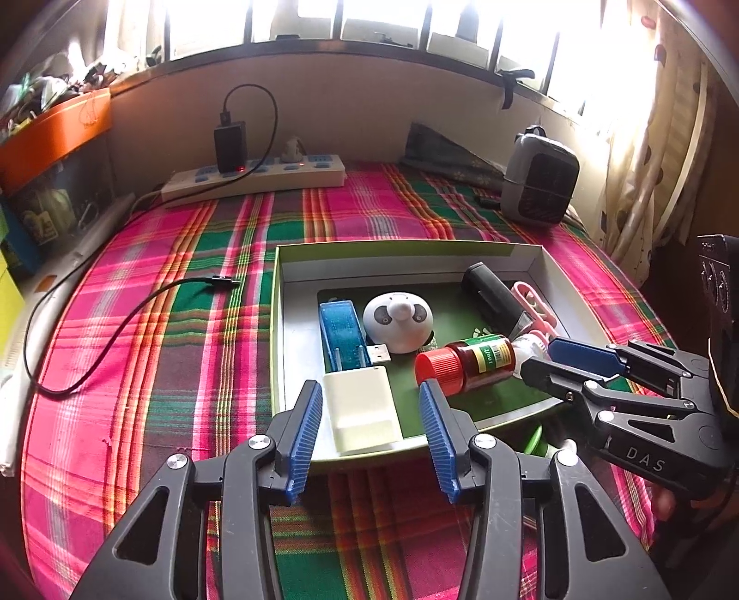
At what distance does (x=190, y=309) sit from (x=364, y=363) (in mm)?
141

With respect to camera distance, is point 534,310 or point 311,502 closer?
point 311,502

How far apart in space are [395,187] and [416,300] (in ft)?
0.843

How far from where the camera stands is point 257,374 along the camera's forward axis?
163 millimetres

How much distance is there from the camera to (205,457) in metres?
0.123

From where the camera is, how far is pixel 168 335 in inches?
6.72

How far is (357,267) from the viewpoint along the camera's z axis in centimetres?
21.8

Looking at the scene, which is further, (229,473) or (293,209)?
(293,209)

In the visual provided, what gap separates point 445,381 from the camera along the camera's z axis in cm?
14.5

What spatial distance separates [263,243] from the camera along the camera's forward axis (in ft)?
0.818

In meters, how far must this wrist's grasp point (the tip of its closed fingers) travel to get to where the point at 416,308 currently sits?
0.072

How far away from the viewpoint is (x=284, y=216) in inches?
11.41

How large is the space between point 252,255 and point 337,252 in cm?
8.8

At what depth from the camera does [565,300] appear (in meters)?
0.216

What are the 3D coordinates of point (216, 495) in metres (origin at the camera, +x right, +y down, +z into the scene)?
(-0.044, 0.053, 0.061)

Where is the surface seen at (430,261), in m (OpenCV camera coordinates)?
(0.050, -0.042, 0.227)

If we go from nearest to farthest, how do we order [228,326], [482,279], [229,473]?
[229,473] → [228,326] → [482,279]

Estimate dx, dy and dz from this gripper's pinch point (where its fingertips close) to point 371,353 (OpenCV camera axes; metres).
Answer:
(0.002, -0.012, 0.035)

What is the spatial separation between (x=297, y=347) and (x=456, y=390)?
3.95 inches

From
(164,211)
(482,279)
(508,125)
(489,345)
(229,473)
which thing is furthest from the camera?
(508,125)

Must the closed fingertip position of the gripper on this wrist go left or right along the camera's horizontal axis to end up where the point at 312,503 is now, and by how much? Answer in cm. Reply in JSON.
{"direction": "left", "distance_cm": 2.8}

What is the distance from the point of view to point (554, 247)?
1.084 feet

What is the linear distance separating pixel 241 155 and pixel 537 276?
1.270ft

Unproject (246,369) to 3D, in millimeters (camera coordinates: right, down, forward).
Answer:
(-76, 35, 164)

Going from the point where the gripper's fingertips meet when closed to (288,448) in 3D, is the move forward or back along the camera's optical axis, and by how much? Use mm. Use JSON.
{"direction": "back", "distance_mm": 56}

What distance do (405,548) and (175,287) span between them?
0.817ft

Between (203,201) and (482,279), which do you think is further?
(203,201)
